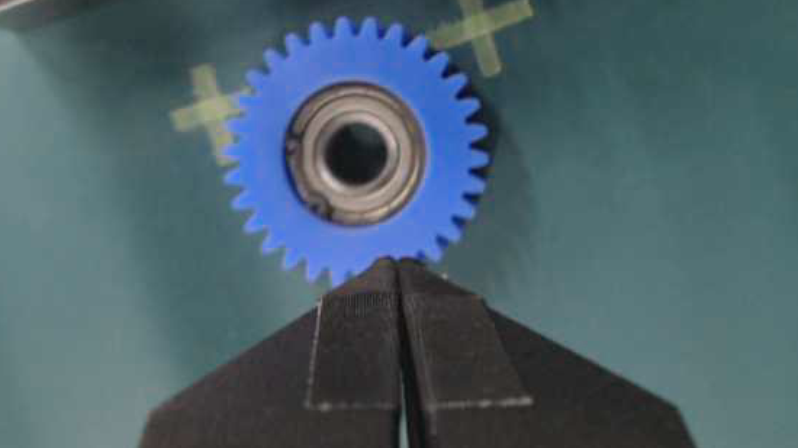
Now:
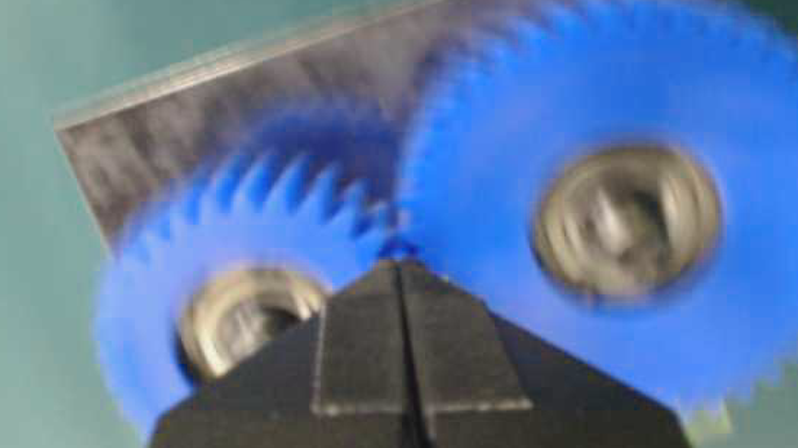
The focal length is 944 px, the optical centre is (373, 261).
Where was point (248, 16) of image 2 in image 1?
out of view
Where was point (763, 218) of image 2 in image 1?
out of view
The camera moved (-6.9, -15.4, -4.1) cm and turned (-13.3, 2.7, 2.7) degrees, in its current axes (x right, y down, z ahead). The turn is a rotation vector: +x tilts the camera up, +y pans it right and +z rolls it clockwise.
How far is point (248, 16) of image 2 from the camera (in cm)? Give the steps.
Same point in image 1: out of view, so can't triangulate
Depth ≈ 21.4 cm
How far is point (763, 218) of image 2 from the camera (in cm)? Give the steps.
Same point in image 1: out of view, so can't triangulate
Depth ≈ 16.6 cm
